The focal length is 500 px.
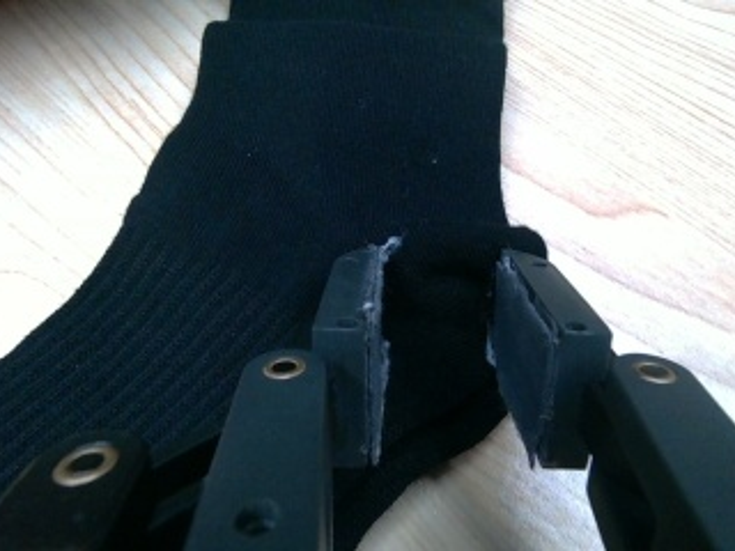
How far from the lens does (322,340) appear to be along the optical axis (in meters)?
0.072

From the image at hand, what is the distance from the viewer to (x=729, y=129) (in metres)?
0.134

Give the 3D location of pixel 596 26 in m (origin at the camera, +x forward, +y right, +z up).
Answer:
(0.157, 0.074, 0.081)

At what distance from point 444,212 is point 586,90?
7.2 cm

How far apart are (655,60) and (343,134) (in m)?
0.102

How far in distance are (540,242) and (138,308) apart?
0.286ft

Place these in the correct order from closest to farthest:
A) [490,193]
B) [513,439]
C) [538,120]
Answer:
1. [513,439]
2. [490,193]
3. [538,120]

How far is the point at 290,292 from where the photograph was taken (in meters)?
0.101

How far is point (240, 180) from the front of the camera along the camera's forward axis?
120mm

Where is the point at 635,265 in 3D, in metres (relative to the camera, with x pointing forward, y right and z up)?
(0.116, 0.065, 0.002)

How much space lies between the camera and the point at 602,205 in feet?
0.410

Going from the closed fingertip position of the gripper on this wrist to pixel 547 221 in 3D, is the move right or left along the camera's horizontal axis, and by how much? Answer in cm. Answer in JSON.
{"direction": "right", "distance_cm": 3.0}

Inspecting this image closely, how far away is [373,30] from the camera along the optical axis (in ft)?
0.481

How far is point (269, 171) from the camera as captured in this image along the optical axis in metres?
0.121

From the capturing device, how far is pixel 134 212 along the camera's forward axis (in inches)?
4.61

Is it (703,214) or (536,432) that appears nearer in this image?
(536,432)

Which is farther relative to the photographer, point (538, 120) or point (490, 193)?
point (538, 120)

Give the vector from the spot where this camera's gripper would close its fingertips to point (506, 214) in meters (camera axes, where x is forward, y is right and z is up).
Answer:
(0.004, 0.017, 0.021)

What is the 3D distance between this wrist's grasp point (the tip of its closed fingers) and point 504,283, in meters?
0.025

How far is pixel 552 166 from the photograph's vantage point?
13.2cm

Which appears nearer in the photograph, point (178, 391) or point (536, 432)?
point (536, 432)

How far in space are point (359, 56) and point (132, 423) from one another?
0.357 feet

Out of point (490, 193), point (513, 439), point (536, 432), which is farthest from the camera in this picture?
point (490, 193)

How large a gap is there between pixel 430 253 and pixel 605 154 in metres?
0.067

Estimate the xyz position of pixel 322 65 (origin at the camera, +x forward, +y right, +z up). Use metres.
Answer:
(0.140, -0.012, 0.059)

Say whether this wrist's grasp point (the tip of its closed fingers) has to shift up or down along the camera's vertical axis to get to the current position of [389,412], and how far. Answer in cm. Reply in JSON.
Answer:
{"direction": "down", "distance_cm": 1.8}

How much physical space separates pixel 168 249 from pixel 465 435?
2.82 inches
